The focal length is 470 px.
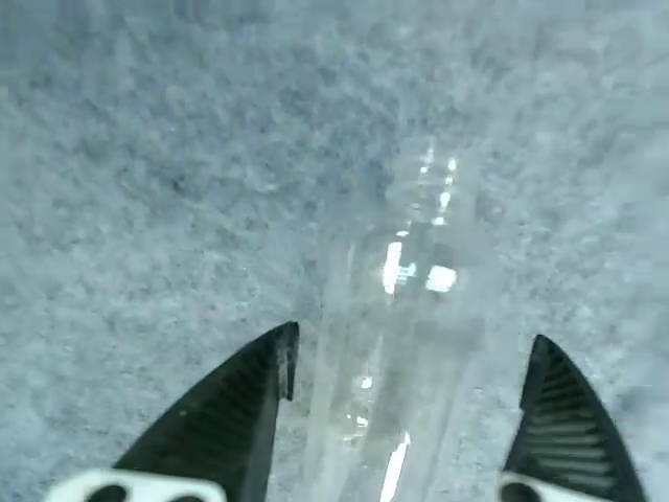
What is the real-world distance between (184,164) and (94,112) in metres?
0.025

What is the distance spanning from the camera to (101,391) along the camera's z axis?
16.3 centimetres

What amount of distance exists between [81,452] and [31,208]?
98mm

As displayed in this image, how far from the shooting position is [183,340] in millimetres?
151

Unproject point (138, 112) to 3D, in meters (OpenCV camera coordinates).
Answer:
(-0.052, -0.035, 0.118)

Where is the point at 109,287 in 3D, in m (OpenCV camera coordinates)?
(-0.071, 0.011, 0.143)

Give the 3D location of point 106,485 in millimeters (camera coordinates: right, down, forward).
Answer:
(-36, 35, 71)

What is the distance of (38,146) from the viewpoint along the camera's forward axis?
0.407 ft

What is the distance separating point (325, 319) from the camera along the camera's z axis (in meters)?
0.144

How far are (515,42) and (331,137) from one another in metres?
0.047

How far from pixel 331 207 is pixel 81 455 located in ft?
0.459

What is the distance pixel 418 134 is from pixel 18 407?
0.549 ft

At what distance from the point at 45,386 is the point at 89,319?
37 mm

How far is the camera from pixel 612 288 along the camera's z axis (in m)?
0.132

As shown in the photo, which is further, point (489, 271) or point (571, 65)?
point (489, 271)

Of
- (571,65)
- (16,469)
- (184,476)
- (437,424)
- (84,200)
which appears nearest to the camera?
(184,476)

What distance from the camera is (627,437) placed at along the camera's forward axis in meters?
0.157

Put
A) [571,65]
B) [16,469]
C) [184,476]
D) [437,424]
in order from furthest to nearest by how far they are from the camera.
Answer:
[16,469], [437,424], [571,65], [184,476]

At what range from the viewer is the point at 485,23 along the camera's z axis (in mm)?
104

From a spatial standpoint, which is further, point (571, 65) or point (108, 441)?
point (108, 441)

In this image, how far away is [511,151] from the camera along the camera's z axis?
116mm

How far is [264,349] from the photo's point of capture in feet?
0.366

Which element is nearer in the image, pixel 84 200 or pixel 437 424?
pixel 84 200
